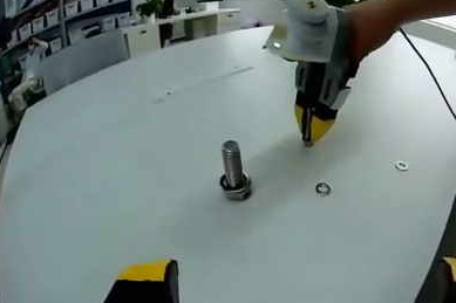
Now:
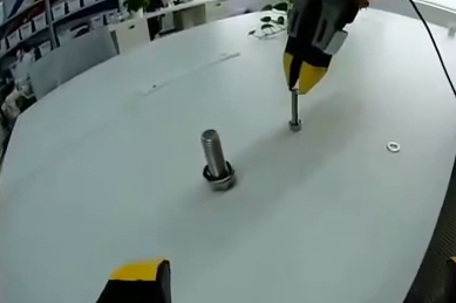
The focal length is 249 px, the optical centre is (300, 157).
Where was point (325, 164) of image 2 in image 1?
[337, 180]
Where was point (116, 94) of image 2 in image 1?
[129, 97]
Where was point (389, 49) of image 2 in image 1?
[398, 70]
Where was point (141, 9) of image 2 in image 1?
[153, 15]
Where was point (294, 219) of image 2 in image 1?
[307, 230]
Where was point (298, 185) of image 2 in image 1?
[311, 198]
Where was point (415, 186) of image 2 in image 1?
[422, 204]
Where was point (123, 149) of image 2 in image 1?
[136, 152]
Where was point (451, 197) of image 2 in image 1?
[455, 215]
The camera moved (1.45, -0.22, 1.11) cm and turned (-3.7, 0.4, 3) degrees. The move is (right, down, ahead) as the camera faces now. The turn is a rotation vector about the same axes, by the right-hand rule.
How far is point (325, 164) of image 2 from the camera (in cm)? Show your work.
Same point in image 1: (337, 180)
Lens distortion: small
With the camera's turn undone = (337, 180) rotated by (3.7, -0.4, -3) degrees = (336, 162)
Parallax in x = 336 - 325 = 11 px
Pixels from centre = 336 - 300 = 36 px
Depth = (focal length · move right - pixels from centre · move ahead) / parallax = (249 · 1.45 - 36 · 1.11) / 11 = (361.05 - 39.96) / 11 = 321.09 / 11 = 29.2 cm
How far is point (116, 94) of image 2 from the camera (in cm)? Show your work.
Same point in image 1: (129, 97)
Lens distortion: too large to triangulate
Depth by eye ≈ 46.9 cm
